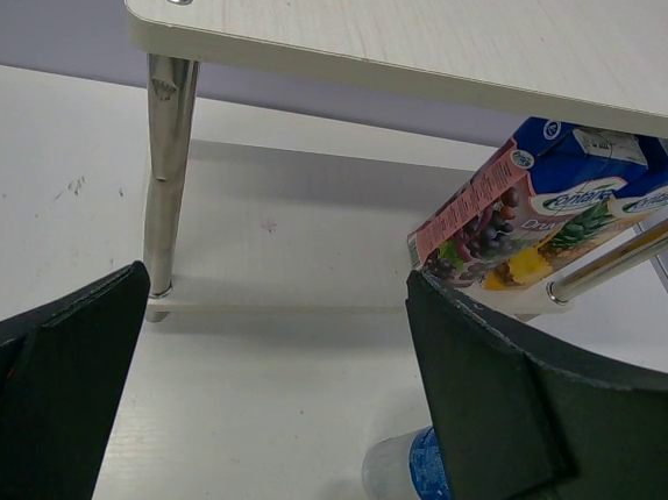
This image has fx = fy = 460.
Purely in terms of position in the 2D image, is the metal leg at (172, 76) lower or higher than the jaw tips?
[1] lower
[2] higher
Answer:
[2]
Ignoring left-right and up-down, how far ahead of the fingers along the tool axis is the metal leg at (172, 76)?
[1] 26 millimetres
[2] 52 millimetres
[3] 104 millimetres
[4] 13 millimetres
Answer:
[3]
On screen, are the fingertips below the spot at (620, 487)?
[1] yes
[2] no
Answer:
[2]
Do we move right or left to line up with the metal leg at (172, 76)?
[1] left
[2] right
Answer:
[1]
